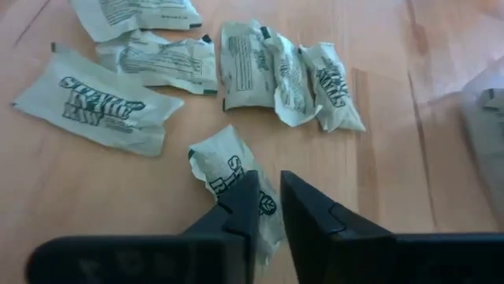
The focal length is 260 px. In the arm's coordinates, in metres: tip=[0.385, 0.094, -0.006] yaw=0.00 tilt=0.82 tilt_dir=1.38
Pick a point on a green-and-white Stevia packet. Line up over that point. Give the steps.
Green-and-white Stevia packet: at (111, 18)
Where the gripper would land: (273, 187)
Gap right in the picture ~ -0.076 m
Gap up in the picture ~ 0.068 m
Picture right, in the arm's axes = (cos(yaw), sin(yaw)) = (cos(0.00), sin(0.00)) = (1.000, 0.000)
Picture up, in the arm's axes = (-sin(yaw), cos(yaw)) = (0.000, 1.000)
Move = gap right * picture right + gap up * picture up = -0.076 * (1.000, 0.000) + 0.068 * (0.000, 1.000) = (-0.076, 0.068) m
New position = tip + move = (0.385, 0.094) + (-0.076, 0.068) = (0.309, 0.162) m
Distance to move = sqrt((-0.076)**2 + 0.068**2) = 0.102 m
Lined up before the move (within 0.02 m)? 0.102 >= 0.02, so no
